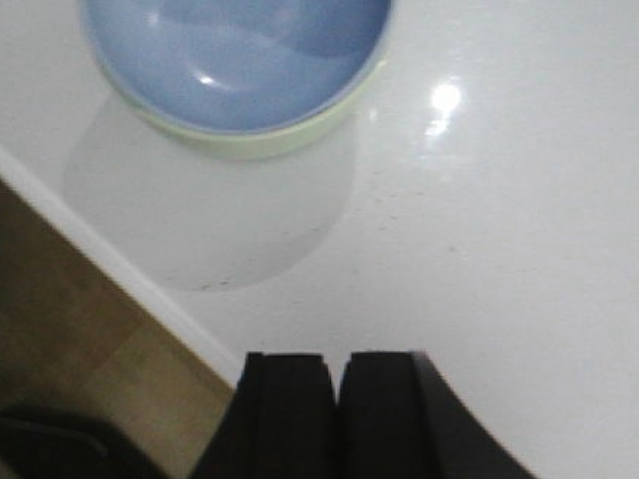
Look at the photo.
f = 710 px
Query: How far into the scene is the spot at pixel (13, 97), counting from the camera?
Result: approximately 0.364m
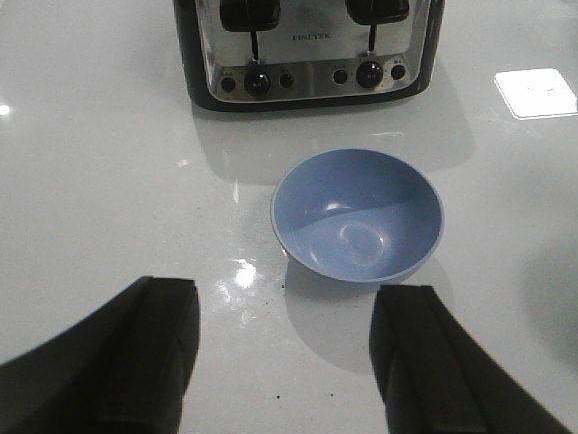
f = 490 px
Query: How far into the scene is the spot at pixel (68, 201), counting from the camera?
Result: approximately 0.474m
